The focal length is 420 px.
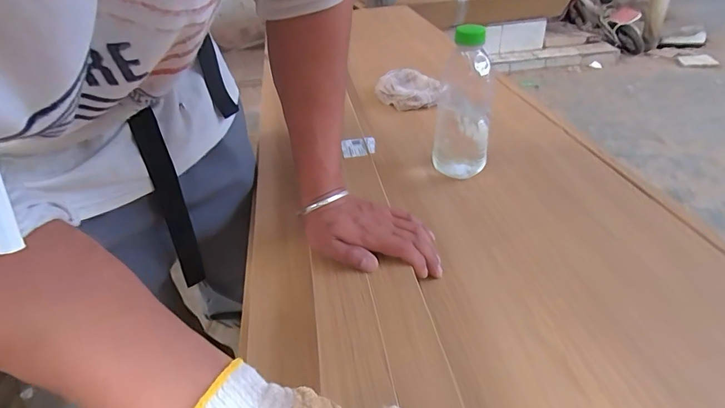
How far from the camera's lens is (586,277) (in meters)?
0.48

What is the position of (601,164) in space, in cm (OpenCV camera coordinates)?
(37.8, -6.2, 67.1)

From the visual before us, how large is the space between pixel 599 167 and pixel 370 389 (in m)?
0.53

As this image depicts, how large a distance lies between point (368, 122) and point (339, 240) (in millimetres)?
446

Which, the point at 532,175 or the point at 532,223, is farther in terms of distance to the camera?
the point at 532,175

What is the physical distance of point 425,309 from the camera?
42.0cm

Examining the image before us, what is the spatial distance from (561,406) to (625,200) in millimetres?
354

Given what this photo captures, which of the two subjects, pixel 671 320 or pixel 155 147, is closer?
pixel 671 320

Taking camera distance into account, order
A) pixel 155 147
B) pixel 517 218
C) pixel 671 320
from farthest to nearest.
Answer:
pixel 517 218 > pixel 155 147 > pixel 671 320

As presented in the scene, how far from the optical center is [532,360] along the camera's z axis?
1.326 ft

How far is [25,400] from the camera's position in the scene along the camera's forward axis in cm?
106.3

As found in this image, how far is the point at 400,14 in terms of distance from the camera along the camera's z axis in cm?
144.7

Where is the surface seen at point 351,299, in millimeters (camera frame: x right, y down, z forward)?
(-12, 98, 433)

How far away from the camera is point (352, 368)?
0.37 m

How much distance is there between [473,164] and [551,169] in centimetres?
13.5

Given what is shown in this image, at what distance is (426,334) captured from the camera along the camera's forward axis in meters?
0.40

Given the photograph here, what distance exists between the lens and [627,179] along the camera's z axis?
2.065 feet

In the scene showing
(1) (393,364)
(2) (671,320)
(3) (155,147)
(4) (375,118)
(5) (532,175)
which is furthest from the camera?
(4) (375,118)

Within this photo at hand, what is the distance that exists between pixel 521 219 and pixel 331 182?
0.27 meters

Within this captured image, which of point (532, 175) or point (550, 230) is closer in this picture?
point (550, 230)

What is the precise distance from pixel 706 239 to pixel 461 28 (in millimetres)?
407

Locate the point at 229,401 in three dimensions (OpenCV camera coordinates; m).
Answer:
(-0.071, 0.106, 0.227)

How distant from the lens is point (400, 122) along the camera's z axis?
84.0cm
